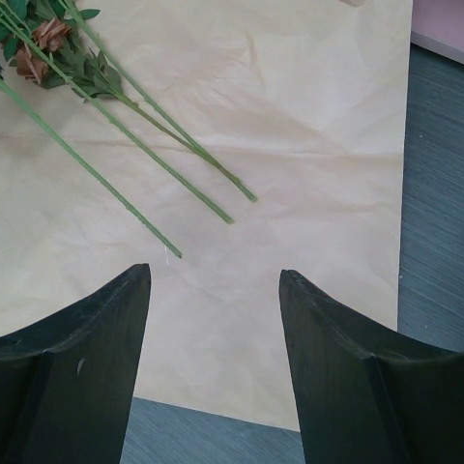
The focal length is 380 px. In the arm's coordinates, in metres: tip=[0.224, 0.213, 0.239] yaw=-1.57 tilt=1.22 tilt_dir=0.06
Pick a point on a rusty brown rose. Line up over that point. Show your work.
Rusty brown rose: pixel (49, 36)
Spot straight below the gripper: (254, 330)
Gap right in the picture ≈ -0.234 m
Gap up in the picture ≈ 0.341 m
Picture right, in the arm's axes = (cos(yaw), sin(yaw)) = (cos(-1.57), sin(-1.57)) = (0.001, -1.000)
Picture up, in the arm's axes = (-sin(yaw), cos(yaw)) = (1.000, 0.001)
Move = gap right × picture right + gap up × picture up = -0.234 × (0.001, -1.000) + 0.341 × (1.000, 0.001) = (0.341, 0.234) m
Goal = tip + move = (0.224, 0.213) + (0.341, 0.234) = (0.565, 0.447) m
Distance to move = √(0.341² + 0.234²) = 0.414 m
Already lined up (within 0.02 m)? 0.414 ≥ 0.02, so no
